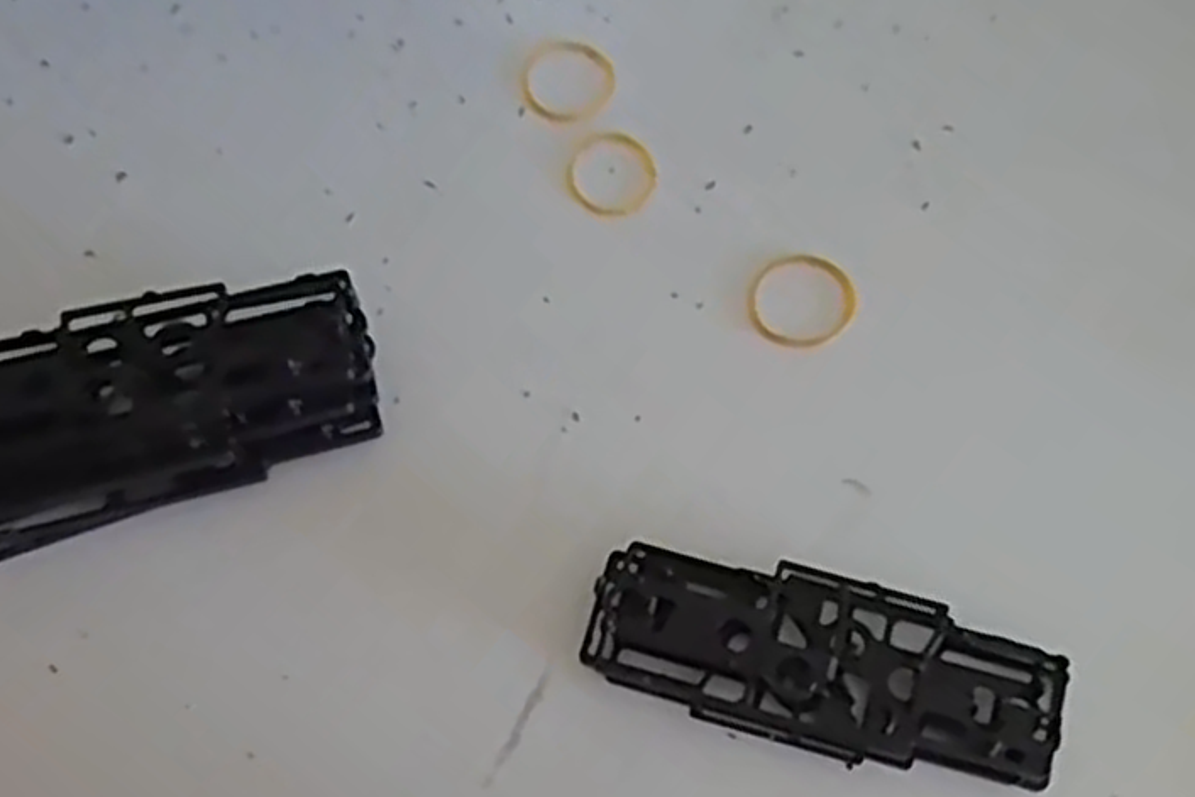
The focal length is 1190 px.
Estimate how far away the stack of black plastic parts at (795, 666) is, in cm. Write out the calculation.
Endpoints: (591, 605), (1060, 731)
True size ~ 13.2 cm
Size in the image = sqrt((1060 - 591)**2 + (731 - 605)**2) = 486 px
Depth = focal length * true size / size in the image = 1190 * 13.2 / 486 = 32.3 cm
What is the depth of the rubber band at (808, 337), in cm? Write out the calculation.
Endpoints: (746, 301), (858, 301)
True size ~ 3.5 cm
Size in the image = 858 - 746 = 112 px
Depth = focal length * true size / size in the image = 1190 * 3.5 / 112 = 37.2 cm
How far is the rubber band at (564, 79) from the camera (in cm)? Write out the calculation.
Endpoints: (518, 82), (616, 82)
True size ~ 3.2 cm
Size in the image = 616 - 518 = 98 px
Depth = focal length * true size / size in the image = 1190 * 3.2 / 98 = 38.9 cm
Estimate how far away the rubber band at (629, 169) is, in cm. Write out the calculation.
Endpoints: (565, 174), (657, 174)
True size ~ 3.0 cm
Size in the image = 657 - 565 = 92 px
Depth = focal length * true size / size in the image = 1190 * 3.0 / 92 = 38.8 cm
